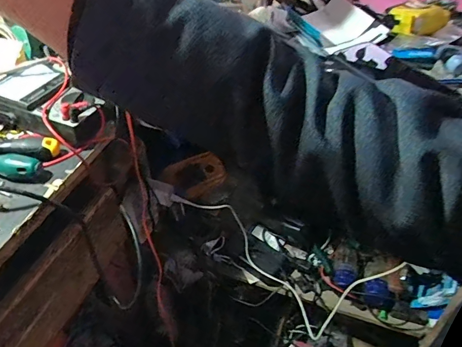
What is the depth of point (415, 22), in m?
0.60
